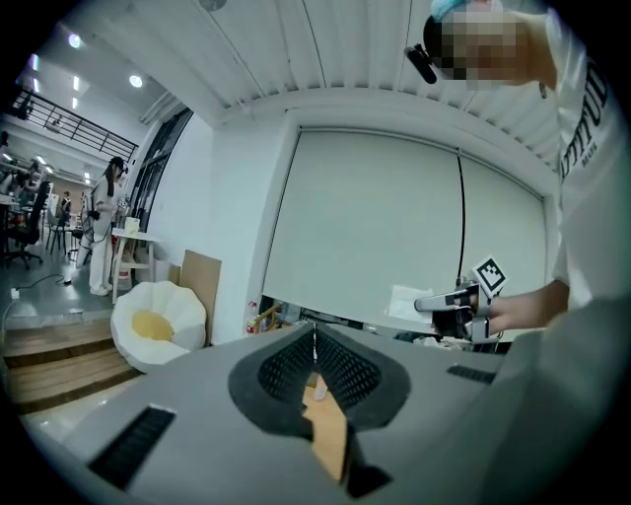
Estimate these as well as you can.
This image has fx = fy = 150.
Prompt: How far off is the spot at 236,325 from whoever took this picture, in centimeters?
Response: approximately 119.4 cm

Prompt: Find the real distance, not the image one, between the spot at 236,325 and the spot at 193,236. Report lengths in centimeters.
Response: approximately 109.1 cm

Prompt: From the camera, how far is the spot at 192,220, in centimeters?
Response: approximately 142.4 cm

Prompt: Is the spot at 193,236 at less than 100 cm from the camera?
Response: no

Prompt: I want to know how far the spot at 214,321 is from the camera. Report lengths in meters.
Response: approximately 1.257 m

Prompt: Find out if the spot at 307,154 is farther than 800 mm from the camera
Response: yes

